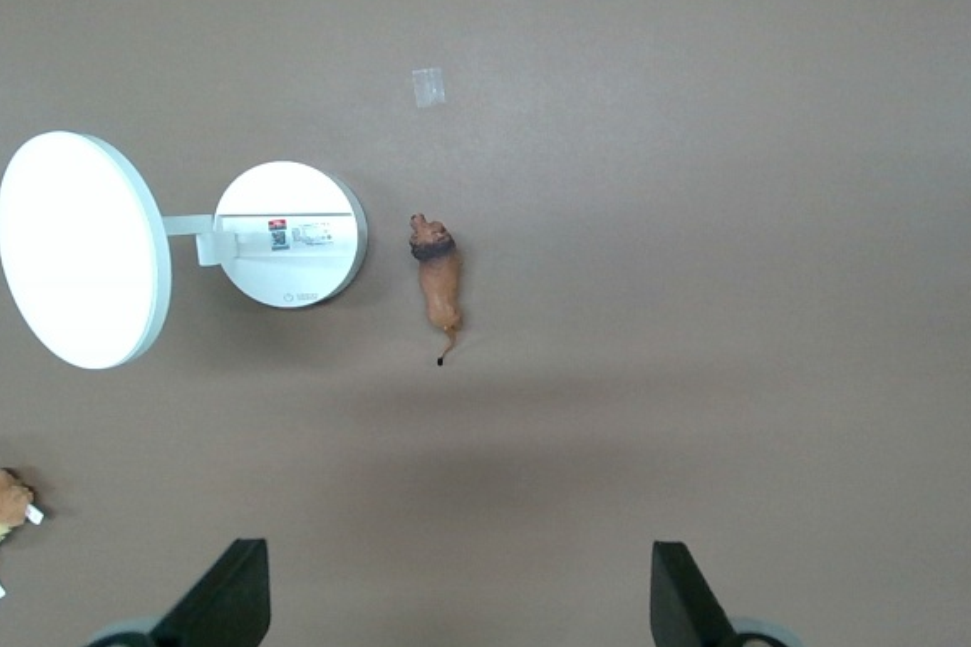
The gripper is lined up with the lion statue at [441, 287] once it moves 3.8 cm left and 5.0 cm up.
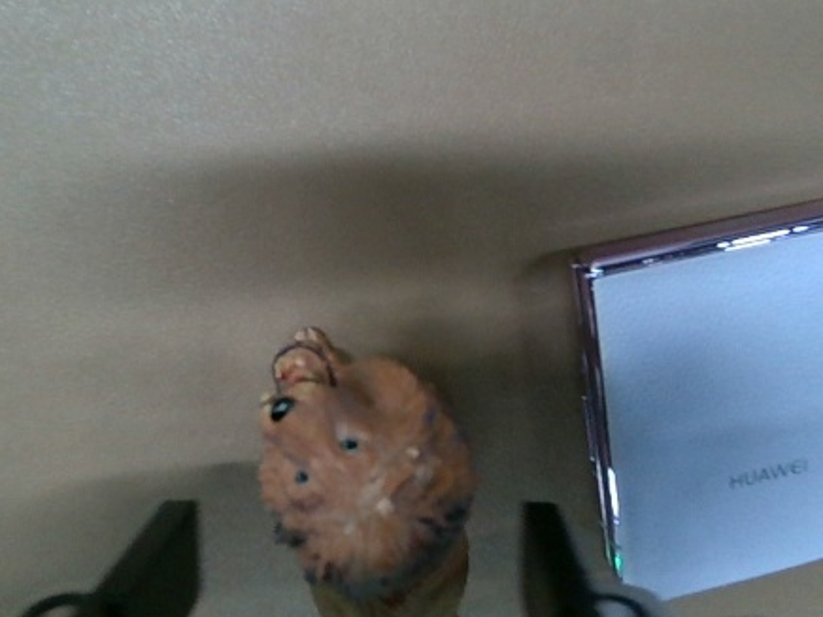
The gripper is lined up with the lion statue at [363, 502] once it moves 0.4 cm right and 3.2 cm up.
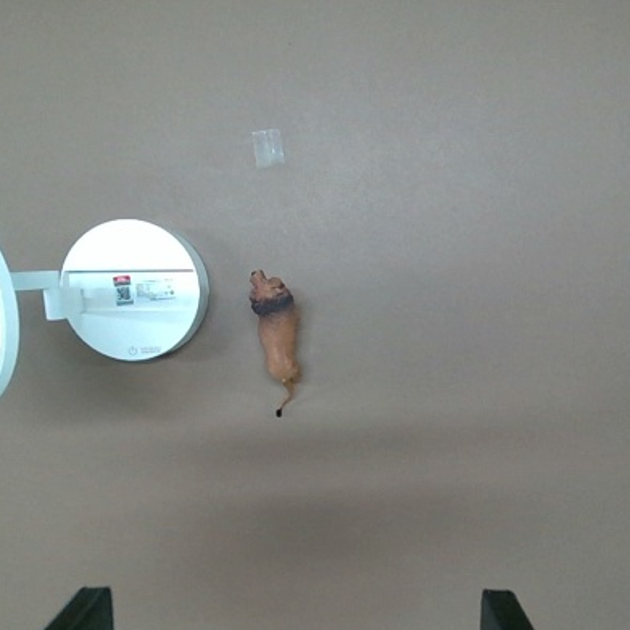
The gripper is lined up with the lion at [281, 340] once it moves 3.7 cm left and 5.4 cm up.
